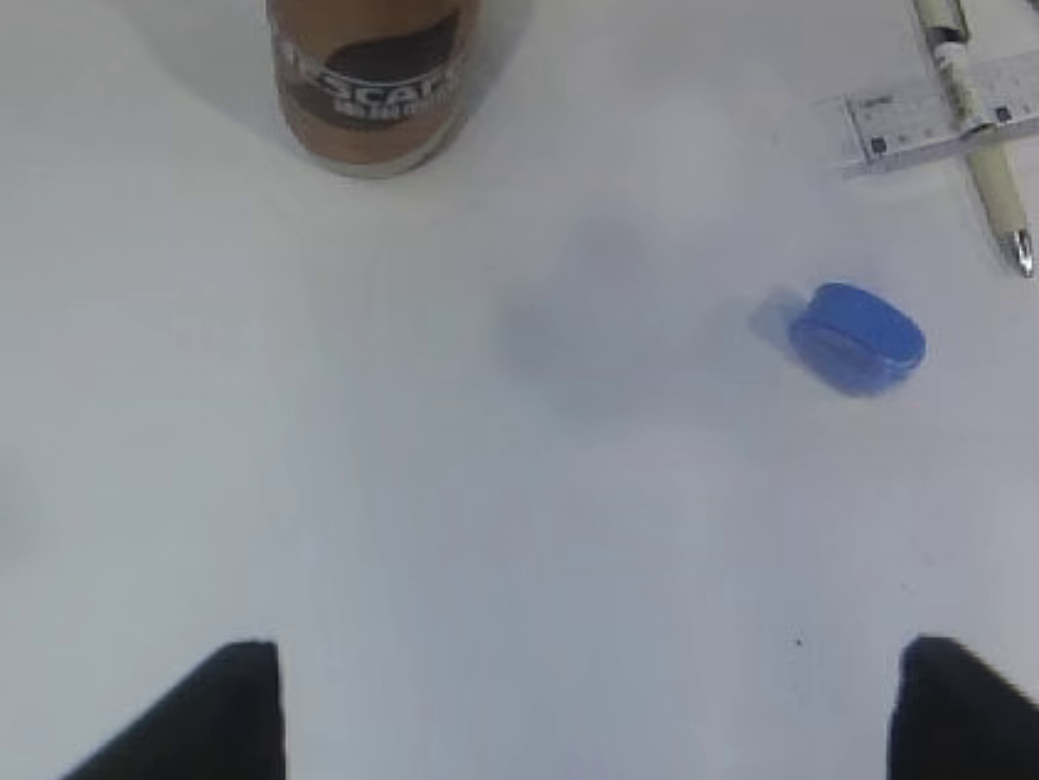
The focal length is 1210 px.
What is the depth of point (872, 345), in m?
0.375
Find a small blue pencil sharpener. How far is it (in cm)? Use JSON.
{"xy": [853, 338], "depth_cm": 37.6}
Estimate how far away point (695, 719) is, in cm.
37.5
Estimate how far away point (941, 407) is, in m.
0.413
